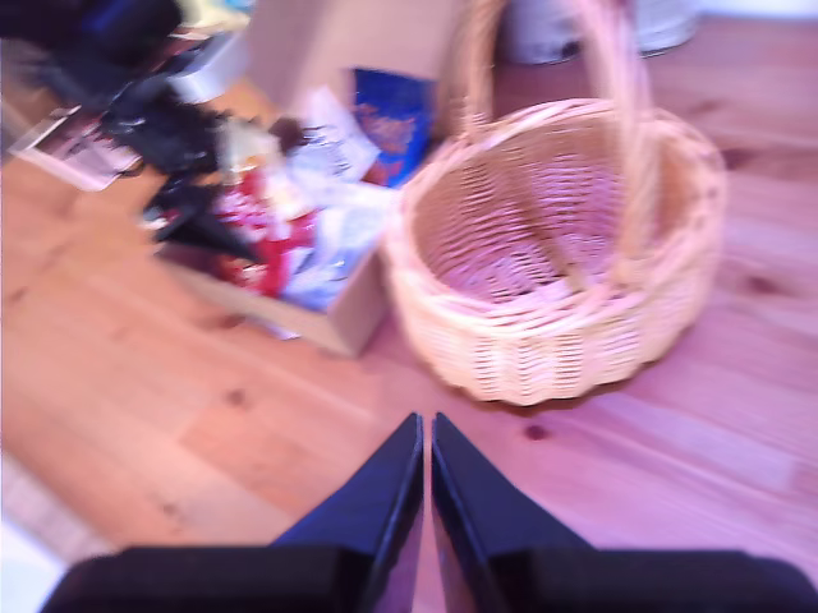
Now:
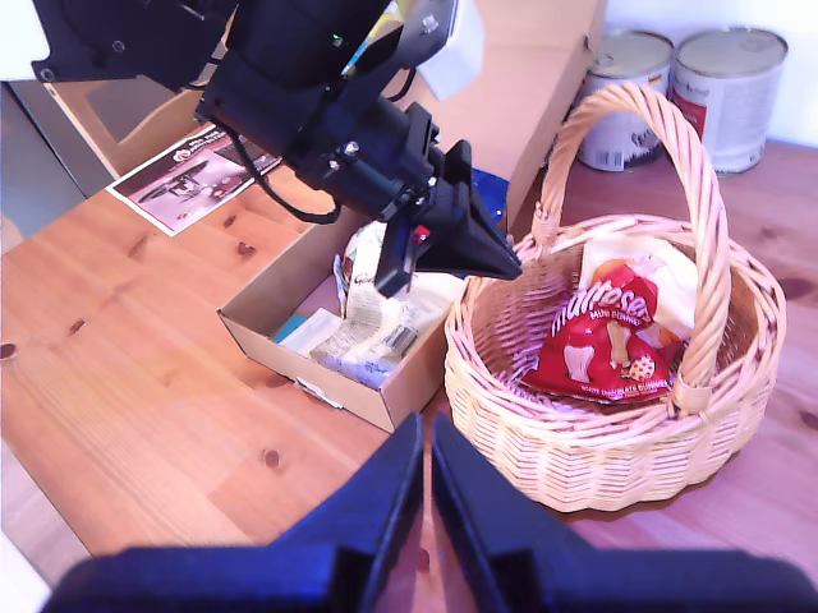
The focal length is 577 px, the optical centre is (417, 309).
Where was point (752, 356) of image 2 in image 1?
[694, 226]
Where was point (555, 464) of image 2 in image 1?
[510, 358]
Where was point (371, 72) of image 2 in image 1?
moved
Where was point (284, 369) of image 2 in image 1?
[234, 307]
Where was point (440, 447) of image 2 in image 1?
on the gripper
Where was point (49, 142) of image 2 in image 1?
out of view
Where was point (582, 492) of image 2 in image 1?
[540, 382]
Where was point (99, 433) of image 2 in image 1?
[58, 398]
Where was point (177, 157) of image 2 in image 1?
hidden
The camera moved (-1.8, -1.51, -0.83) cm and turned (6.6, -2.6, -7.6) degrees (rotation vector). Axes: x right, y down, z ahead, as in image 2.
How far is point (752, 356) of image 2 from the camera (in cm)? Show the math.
Same point in image 1: (694, 226)
Lens distortion: small
Corrected for the turn = (694, 226) rotated by (-6.6, 2.6, 7.6) degrees = (729, 331)
Parallax in y = 331 − 356 = -25 px
Pixels from centre = 331 − 309 = 22 px
Depth = (focal length × move down − pixels from centre × move ahead) ÷ parallax = (577 × (-1.51) − 22 × (-0.83)) ÷ (-25) = (-871.27 − (-18.26)) ÷ (-25) = -853.01 ÷ (-25) = 34.1 cm
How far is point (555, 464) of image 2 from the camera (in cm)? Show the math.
Same point in image 1: (510, 358)
Lens distortion: small
Corrected for the turn = (510, 358) rotated by (-6.6, 2.6, 7.6) degrees = (527, 440)
Parallax in x = 527 − 555 = -28 px
Pixels from centre = 527 − 417 = 110 px
Depth = (focal length × move right − pixels from centre × move ahead) ÷ parallax = (577 × (-1.8) − 110 × (-0.83)) ÷ (-28) = (-1038.6 − (-91.3)) ÷ (-28) = -947.3 ÷ (-28) = 33.8 cm
